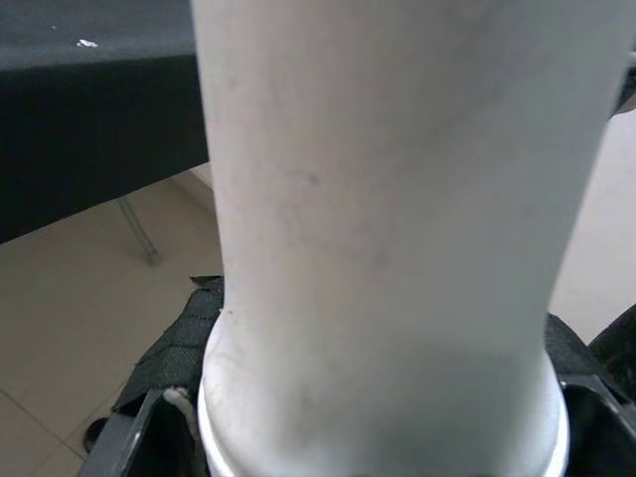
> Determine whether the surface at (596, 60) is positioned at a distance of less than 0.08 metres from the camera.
Yes.
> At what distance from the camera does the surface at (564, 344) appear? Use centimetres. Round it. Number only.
7
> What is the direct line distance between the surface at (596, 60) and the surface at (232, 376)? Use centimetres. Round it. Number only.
6
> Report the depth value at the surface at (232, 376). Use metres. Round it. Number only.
0.06
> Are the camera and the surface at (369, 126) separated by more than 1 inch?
Yes.
